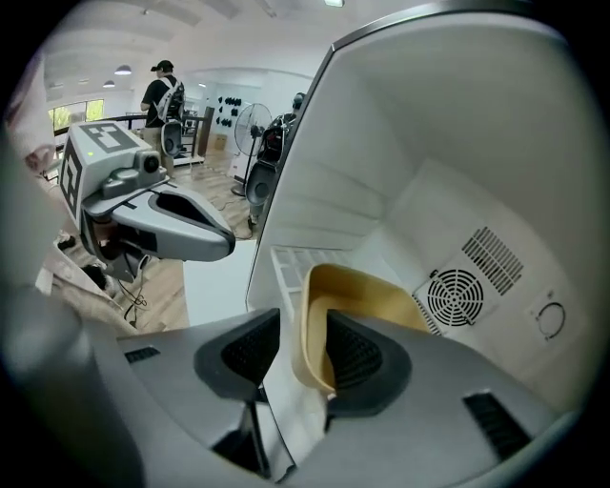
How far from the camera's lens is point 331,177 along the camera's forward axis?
0.162m

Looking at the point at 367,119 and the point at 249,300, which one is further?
the point at 249,300

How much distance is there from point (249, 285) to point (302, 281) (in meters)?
0.140

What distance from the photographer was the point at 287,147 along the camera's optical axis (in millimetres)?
137

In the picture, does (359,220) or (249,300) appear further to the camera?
(249,300)

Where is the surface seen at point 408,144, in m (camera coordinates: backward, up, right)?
(-0.151, 0.134, 0.143)

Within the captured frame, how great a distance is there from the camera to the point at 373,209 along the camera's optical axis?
225 millimetres

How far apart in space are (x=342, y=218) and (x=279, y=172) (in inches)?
4.61

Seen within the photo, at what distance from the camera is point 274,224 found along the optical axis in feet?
0.596

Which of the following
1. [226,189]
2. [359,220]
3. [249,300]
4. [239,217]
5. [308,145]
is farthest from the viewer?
[226,189]

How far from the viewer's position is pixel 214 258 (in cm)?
11.3

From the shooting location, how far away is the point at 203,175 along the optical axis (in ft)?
7.339

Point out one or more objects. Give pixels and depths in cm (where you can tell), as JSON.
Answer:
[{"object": "yellow-tan container", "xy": [362, 286], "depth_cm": 13.7}, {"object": "round fan grille", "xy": [456, 295]}]

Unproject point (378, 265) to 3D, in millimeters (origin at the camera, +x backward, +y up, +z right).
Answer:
(-264, -49, 146)

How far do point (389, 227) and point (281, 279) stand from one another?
0.217 m

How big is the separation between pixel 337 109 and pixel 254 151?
223.7 centimetres

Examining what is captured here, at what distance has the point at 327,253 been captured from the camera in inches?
9.90

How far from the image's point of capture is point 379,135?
5.39 inches
